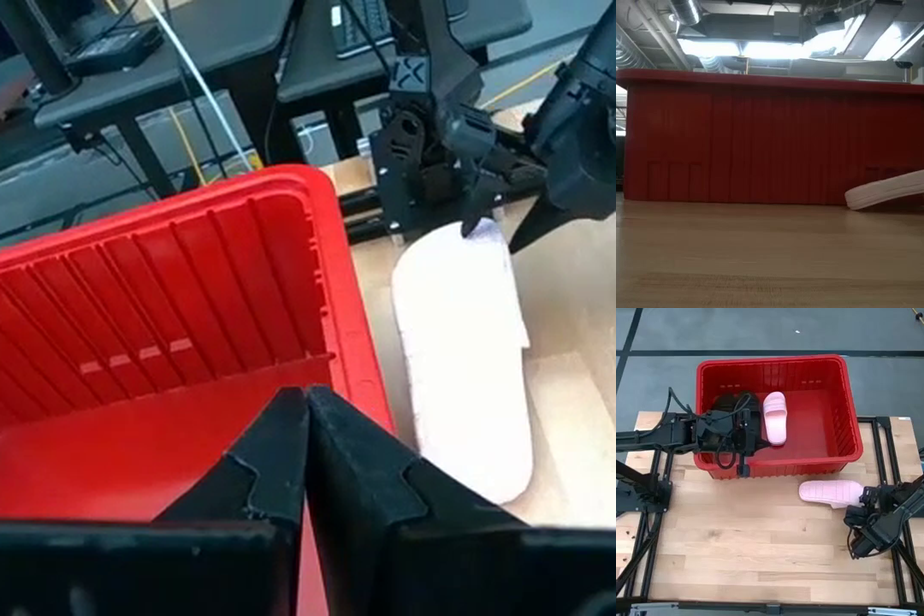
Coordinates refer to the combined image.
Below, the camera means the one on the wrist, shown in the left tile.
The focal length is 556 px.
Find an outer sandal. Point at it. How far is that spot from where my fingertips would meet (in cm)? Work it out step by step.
Where the fingertips would meet: at (304, 411), depth ≈ 11.0 cm
Outer sandal: at (464, 363), depth ≈ 42.2 cm
Forward = object depth - fingertip depth = 42.2 - 11.0 = 31.2 cm
Right of the fingertips ≈ 15.1 cm
Down from the fingertips ≈ 1.8 cm
Straight-line distance = √(forward² + right² + down²) = √(31.2² + 15.1² + 1.8²) = 34.7 cm
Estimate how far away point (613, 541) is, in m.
0.034
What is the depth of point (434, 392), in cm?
42.5
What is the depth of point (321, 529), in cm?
9.0
